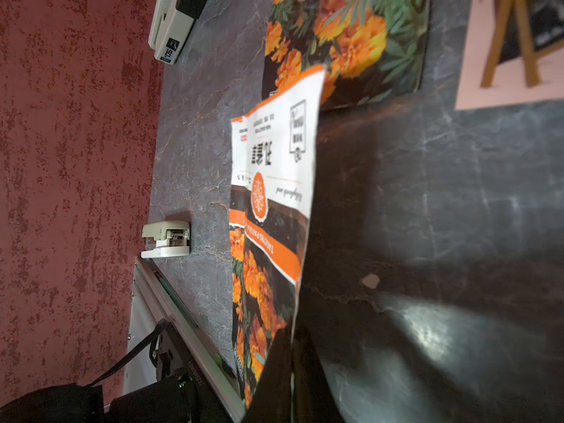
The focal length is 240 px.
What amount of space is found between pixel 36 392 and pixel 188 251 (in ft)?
0.47

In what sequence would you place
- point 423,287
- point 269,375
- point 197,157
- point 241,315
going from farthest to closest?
point 197,157 → point 241,315 → point 423,287 → point 269,375

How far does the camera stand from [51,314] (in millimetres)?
406

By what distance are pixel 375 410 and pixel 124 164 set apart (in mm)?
490

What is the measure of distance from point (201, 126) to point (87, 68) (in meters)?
0.28

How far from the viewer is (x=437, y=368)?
0.09 meters

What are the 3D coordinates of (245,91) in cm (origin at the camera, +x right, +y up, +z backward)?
(-3.1, 9.5, -20.1)

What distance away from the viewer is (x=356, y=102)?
0.12m

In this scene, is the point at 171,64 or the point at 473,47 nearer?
the point at 473,47

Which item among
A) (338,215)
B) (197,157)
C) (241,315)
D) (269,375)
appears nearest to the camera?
(269,375)

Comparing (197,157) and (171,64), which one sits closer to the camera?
(197,157)

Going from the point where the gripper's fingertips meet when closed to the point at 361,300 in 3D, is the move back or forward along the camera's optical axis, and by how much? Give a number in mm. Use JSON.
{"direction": "forward", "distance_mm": 18}

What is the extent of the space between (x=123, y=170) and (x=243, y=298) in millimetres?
392

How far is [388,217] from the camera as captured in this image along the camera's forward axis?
10.6 cm

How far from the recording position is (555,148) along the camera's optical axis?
2.71 inches

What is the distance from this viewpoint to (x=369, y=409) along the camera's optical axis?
0.362 feet

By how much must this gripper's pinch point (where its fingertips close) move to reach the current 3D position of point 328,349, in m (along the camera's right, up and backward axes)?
(0.021, -0.020, -0.032)

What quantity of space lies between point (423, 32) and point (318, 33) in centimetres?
6.2

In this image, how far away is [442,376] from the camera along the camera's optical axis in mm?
89

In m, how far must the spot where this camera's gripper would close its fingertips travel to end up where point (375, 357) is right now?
0.04

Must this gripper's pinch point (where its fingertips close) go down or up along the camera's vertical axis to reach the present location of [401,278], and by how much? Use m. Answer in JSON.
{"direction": "up", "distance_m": 0.022}

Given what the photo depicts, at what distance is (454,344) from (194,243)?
0.24 m

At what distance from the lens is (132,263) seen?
47.2 centimetres

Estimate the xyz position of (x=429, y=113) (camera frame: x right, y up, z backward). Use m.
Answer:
(0.061, 0.038, -0.095)

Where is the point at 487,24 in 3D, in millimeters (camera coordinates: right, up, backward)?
(73, 61, -80)

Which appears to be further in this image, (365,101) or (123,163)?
(123,163)

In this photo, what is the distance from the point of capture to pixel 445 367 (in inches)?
3.50
